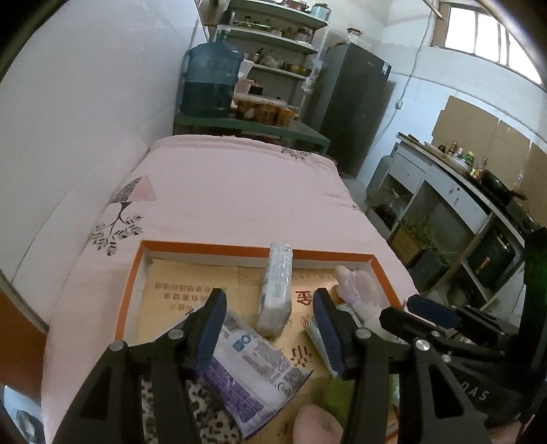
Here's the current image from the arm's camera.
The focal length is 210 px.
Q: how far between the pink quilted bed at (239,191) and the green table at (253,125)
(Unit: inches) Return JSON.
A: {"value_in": 27.3}
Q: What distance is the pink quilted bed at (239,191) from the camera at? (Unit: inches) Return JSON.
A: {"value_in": 14.6}
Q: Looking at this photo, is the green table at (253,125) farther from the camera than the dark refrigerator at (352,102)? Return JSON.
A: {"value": false}
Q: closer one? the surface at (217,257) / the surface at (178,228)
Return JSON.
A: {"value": "surface at (217,257)"}
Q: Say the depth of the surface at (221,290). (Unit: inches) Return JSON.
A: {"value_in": 4.4}
